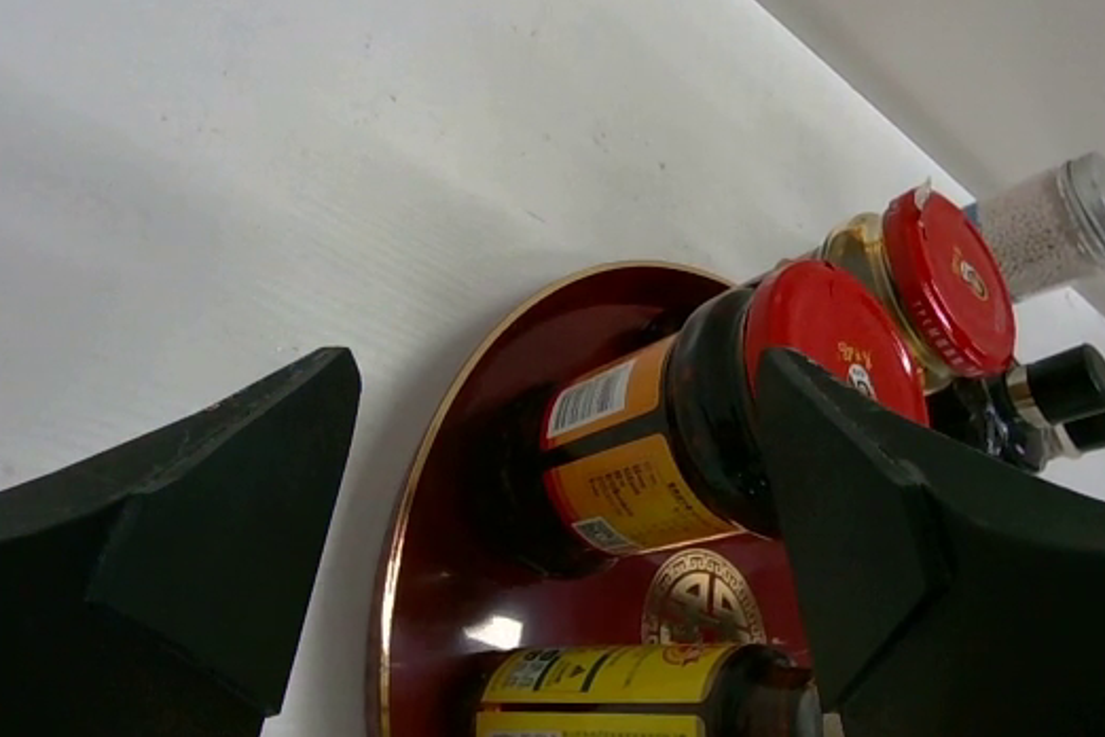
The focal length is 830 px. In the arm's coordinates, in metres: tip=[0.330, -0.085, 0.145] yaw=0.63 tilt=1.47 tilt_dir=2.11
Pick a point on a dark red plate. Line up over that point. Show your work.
Dark red plate: at (451, 602)
Going straight down, the gripper lands at: (262, 516)
Gap right in the picture ≈ 0.061 m
Gap up in the picture ≈ -0.017 m
Picture right, in the arm's axes = (cos(yaw), sin(yaw)) = (cos(0.63), sin(0.63)) = (0.808, 0.589)
Picture up, in the arm's axes = (-sin(yaw), cos(yaw)) = (-0.589, 0.808)
Move = gap right × picture right + gap up × picture up = 0.061 × (0.808, 0.589) + (-0.017) × (-0.589, 0.808) = (0.059, 0.022) m
Goal = tip + move = (0.330, -0.085) + (0.059, 0.022) = (0.389, -0.063) m
Distance to move = √(0.059² + 0.022²) = 0.063 m
Already lined up (within 0.02 m)? 0.063 ≥ 0.02, so no
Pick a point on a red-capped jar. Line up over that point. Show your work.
Red-capped jar: at (633, 458)
Going straight down, the gripper lands at: (262, 516)
Gap right in the picture ≈ 0.063 m
Gap up in the picture ≈ 0.008 m
Picture right, in the arm's axes = (cos(yaw), sin(yaw)) = (cos(0.63), sin(0.63)) = (0.808, 0.589)
Picture up, in the arm's axes = (-sin(yaw), cos(yaw)) = (-0.589, 0.808)
Move = gap right × picture right + gap up × picture up = 0.063 × (0.808, 0.589) + 0.008 × (-0.589, 0.808) = (0.046, 0.044) m
Goal = tip + move = (0.330, -0.085) + (0.046, 0.044) = (0.376, -0.041) m
Distance to move = √(0.046² + 0.044²) = 0.064 m
Already lined up (within 0.02 m)? 0.064 ≥ 0.02, so no
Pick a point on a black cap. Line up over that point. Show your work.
Black cap: at (1072, 384)
Going straight down, the gripper lands at: (262, 516)
Gap right in the picture ≈ 0.229 m
Gap up in the picture ≈ 0.057 m
Picture right, in the arm's axes = (cos(yaw), sin(yaw)) = (cos(0.63), sin(0.63)) = (0.808, 0.589)
Picture up, in the arm's axes = (-sin(yaw), cos(yaw)) = (-0.589, 0.808)
Move = gap right × picture right + gap up × picture up = 0.229 × (0.808, 0.589) + 0.057 × (-0.589, 0.808) = (0.151, 0.181) m
Goal = tip + move = (0.330, -0.085) + (0.151, 0.181) = (0.481, 0.096) m
Distance to move = √(0.151² + 0.181²) = 0.236 m
Already lined up (within 0.02 m)? 0.236 ≥ 0.02, so no
